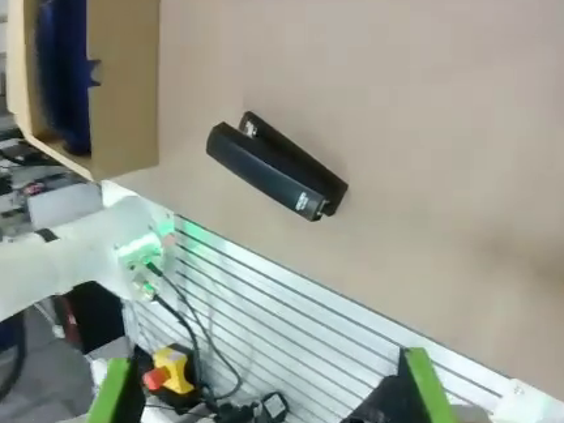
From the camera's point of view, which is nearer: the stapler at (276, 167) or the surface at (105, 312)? stapler at (276, 167)
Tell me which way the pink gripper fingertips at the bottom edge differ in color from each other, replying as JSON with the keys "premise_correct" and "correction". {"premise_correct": false, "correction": "The gripper fingertips are not pink; both are green."}
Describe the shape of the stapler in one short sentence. It is long and narrow, with two arms that open into a slim V.
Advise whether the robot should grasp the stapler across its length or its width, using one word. Width
